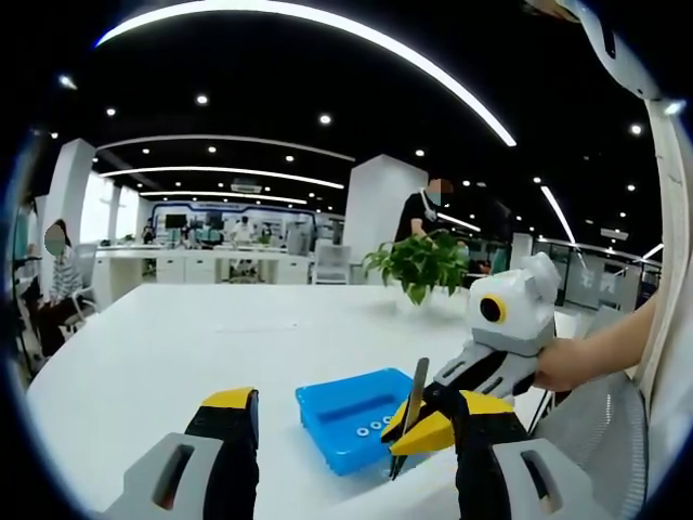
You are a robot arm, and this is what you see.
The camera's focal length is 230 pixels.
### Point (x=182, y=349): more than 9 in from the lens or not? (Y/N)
Y

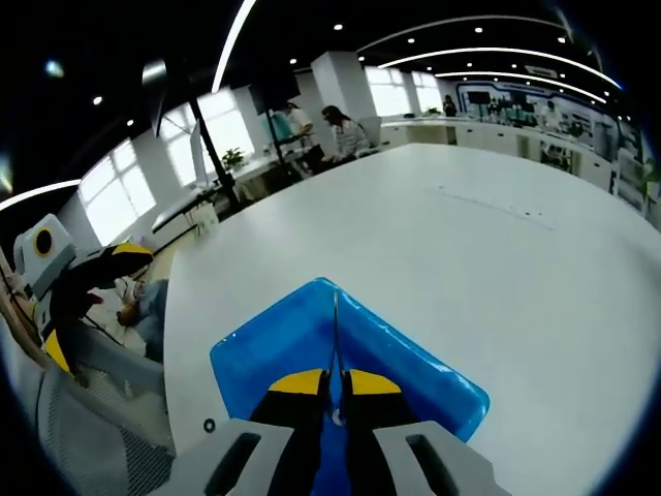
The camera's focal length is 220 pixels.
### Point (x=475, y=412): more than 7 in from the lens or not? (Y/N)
N

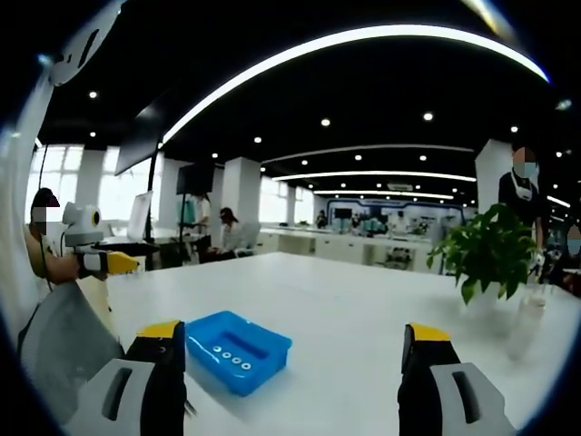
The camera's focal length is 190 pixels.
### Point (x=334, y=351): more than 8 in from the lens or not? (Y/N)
Y

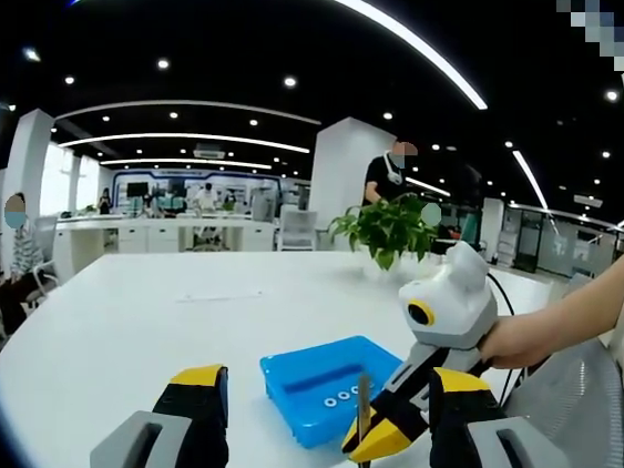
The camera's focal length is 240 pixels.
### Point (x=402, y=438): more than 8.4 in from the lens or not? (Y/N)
N

